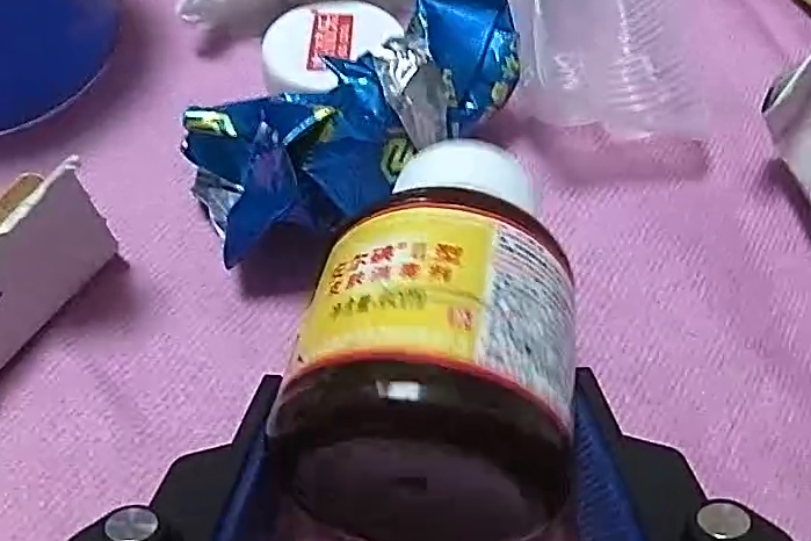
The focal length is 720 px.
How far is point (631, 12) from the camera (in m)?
0.191
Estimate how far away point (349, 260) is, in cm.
11.2
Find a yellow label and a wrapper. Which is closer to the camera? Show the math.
Yellow label: at (449, 286), depth ≈ 10.2 cm
Wrapper: at (282, 159), depth ≈ 13.2 cm
Comparison: 10.2 < 13.2
Closer to the camera: yellow label
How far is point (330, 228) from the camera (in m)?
0.140
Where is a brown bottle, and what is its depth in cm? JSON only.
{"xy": [417, 432], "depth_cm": 9.1}
